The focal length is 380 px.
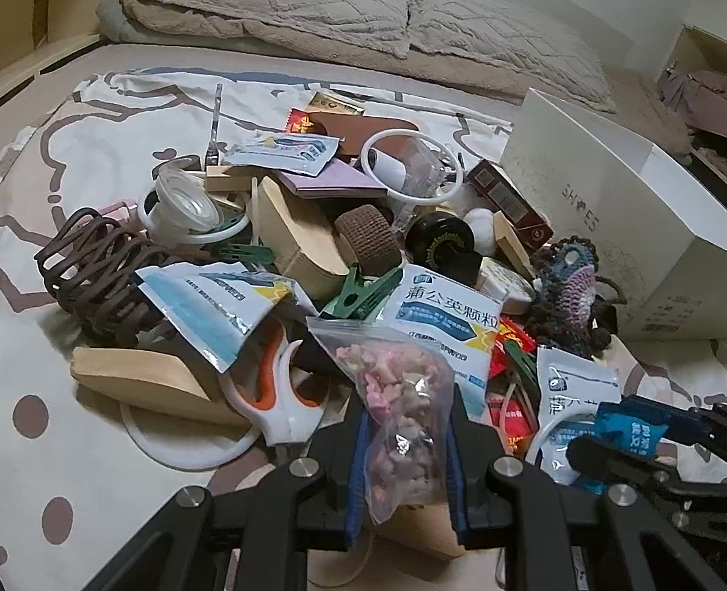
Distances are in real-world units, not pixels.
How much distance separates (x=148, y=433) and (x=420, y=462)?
12.6 cm

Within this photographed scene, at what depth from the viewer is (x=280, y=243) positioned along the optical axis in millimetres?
213

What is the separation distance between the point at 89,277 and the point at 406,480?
0.17m

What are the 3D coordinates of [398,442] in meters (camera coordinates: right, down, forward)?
(0.009, 0.041, 0.100)

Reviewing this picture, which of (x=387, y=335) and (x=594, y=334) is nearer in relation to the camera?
(x=387, y=335)

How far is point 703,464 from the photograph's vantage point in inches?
6.85

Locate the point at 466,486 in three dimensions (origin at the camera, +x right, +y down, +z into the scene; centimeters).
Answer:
(2.1, 4.0, 7.0)

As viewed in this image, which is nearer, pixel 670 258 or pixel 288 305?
pixel 288 305

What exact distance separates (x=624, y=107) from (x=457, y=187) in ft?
3.68

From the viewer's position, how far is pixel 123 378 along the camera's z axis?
136mm

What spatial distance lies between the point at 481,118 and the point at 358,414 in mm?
545

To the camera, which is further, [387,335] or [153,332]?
[153,332]

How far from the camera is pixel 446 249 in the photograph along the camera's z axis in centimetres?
25.0

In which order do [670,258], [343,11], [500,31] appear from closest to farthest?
[670,258] < [343,11] < [500,31]

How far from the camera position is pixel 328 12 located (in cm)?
67.8

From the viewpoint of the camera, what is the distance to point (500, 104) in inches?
30.91

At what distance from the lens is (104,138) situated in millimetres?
298

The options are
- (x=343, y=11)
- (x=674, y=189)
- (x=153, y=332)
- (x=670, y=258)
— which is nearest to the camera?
(x=153, y=332)

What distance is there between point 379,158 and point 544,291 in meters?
0.15

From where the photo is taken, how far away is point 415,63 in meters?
0.75

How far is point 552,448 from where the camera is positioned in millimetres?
164

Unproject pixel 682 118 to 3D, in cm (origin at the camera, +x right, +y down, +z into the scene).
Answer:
(127.0, -74.2, 98.5)

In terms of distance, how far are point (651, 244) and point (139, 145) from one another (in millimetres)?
467
